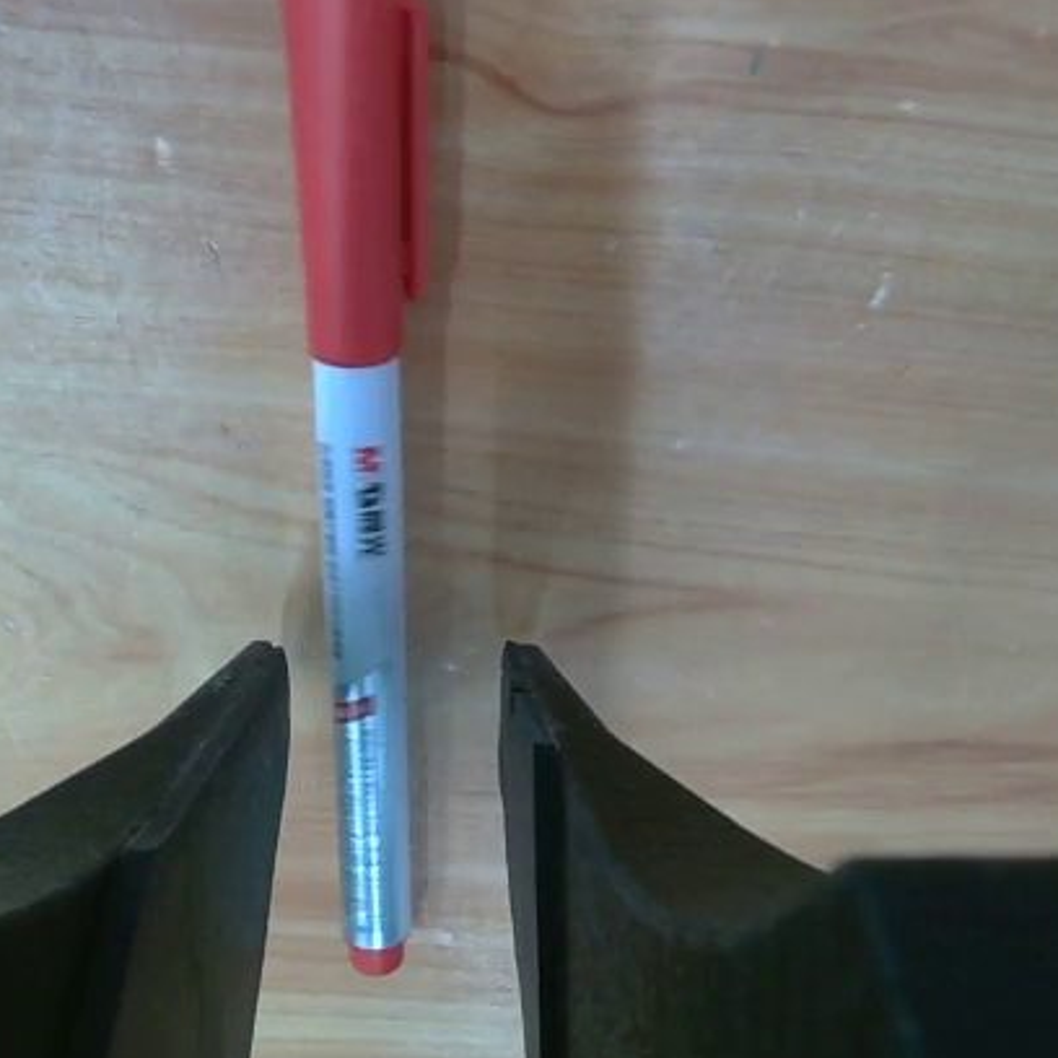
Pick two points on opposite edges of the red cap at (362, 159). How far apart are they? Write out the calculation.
True size ≈ 1.4 cm
Endpoints: (297, 165), (426, 154)
Apparent size = √((426 - 297)² + (165 - 154)²) = 129 px
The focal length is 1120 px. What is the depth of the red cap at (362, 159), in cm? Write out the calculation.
Depth = focal length · true size / apparent size = 1120 · 1.4 / 129 = 12.2 cm
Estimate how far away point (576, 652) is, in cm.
15.5
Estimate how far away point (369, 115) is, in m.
0.115
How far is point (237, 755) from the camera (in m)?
0.107
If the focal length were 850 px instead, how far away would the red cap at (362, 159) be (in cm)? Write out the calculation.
Depth = focal length · true size / apparent size = 850 · 1.4 / 129 = 9.2 cm
